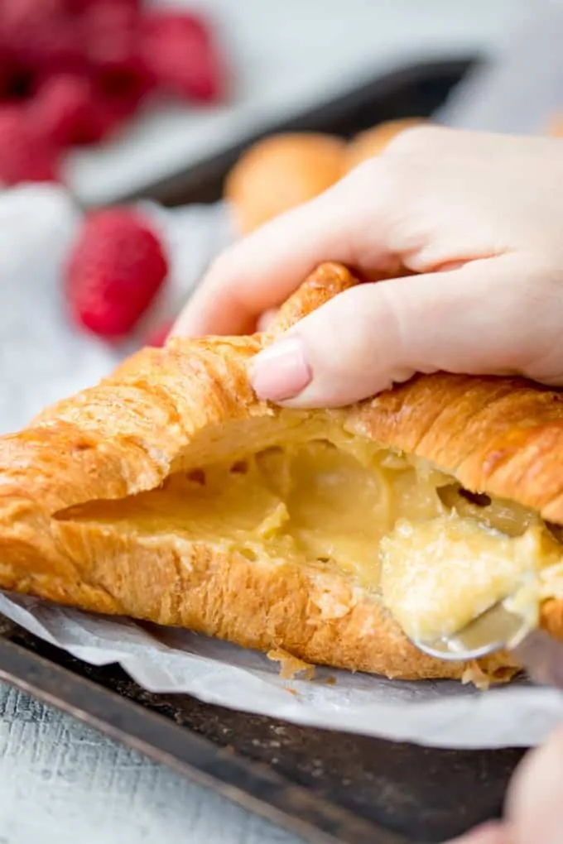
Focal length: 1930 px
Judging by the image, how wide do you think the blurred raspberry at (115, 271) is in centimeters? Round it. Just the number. 2
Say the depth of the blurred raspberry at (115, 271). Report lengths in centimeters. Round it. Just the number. 35
